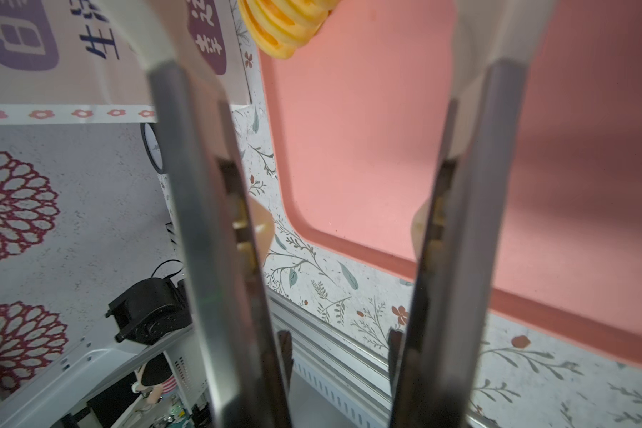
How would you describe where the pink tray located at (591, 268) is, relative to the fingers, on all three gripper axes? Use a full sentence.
The gripper-frame move from the fingertips to the pink tray is 11.9 centimeters to the right, 1.4 centimeters up and 2.5 centimeters forward.
